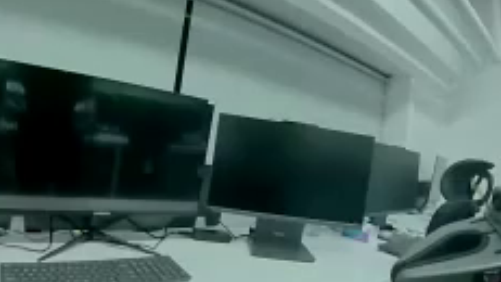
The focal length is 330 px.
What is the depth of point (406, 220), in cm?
176.3
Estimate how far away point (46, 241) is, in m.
0.839
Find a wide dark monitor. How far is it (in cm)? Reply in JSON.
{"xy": [68, 142], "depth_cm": 78.5}
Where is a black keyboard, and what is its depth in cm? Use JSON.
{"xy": [87, 276], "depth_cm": 66.6}
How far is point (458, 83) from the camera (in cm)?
263.3
